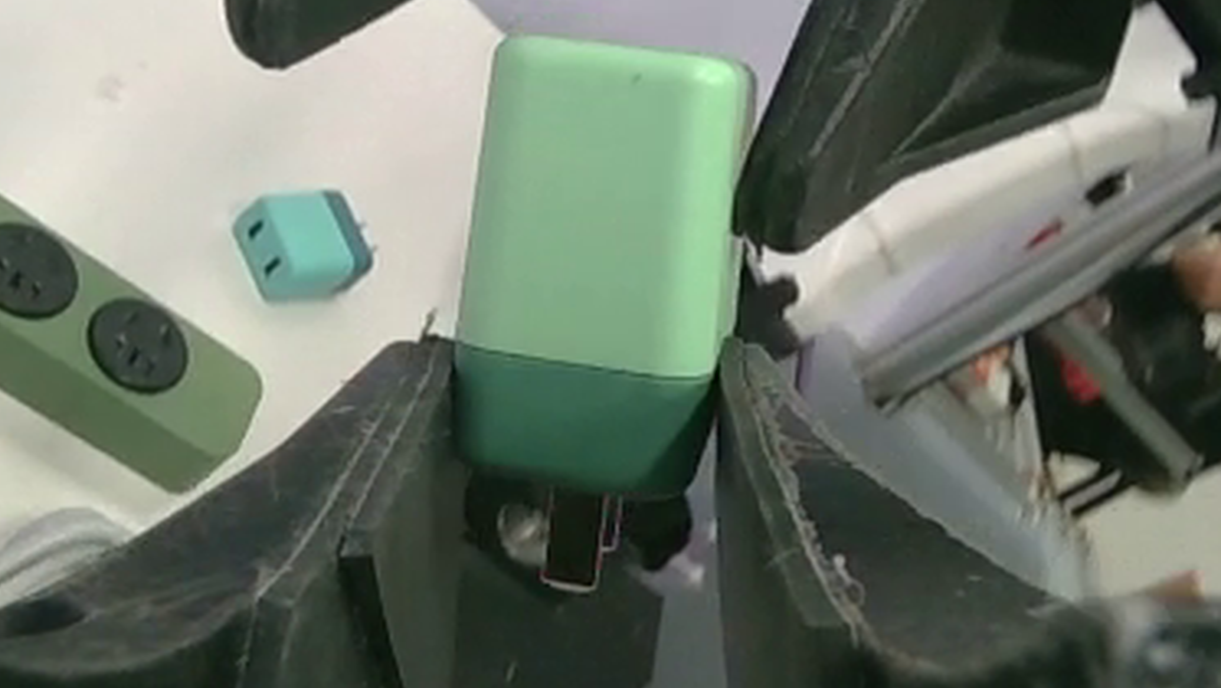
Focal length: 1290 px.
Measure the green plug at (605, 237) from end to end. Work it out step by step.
True span ≈ 5.9 cm
Opposite edges: (562, 580), (629, 46)
Apparent span = √((629 - 562)² + (580 - 46)²) = 538 px
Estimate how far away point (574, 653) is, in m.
0.552
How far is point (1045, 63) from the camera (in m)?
0.180
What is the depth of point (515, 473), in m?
0.131
